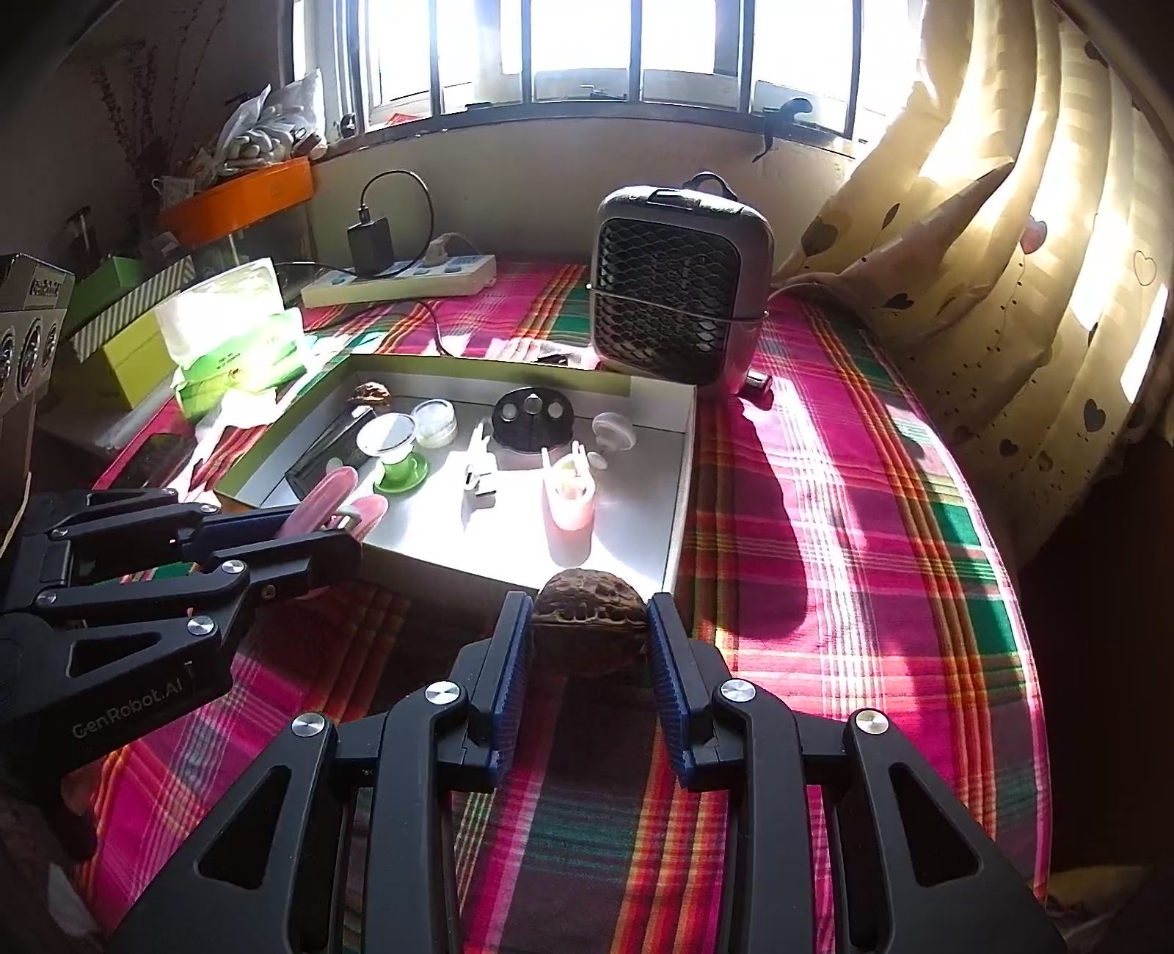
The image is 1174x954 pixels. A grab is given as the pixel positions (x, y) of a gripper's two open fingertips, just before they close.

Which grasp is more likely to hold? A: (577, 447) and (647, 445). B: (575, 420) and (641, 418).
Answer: A

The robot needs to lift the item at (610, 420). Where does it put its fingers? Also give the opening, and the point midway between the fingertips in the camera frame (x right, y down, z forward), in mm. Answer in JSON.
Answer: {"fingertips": [[559, 439], [669, 462]], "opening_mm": 63, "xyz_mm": [17, -24, 249]}

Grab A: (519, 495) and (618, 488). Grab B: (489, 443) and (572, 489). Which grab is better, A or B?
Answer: A

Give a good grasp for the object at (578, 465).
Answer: [[525, 500], [610, 488]]

